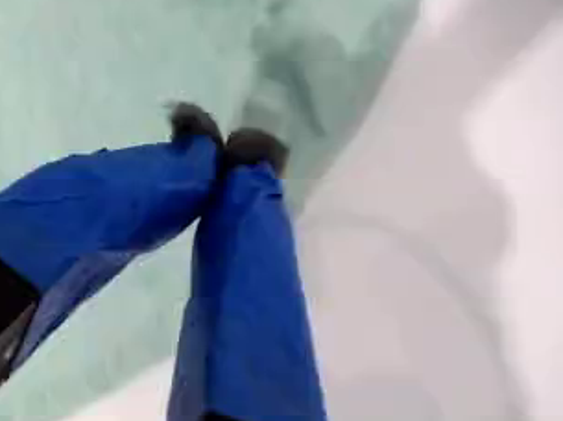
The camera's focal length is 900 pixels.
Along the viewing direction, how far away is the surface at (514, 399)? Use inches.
9.5 inches from the camera.
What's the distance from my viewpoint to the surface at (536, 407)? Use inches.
Roughly 9.4 inches.
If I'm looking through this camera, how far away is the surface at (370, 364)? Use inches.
The depth is 10.3 inches.
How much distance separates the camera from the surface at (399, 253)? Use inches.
I'd estimate 10.0 inches.
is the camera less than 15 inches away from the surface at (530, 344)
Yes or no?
Yes
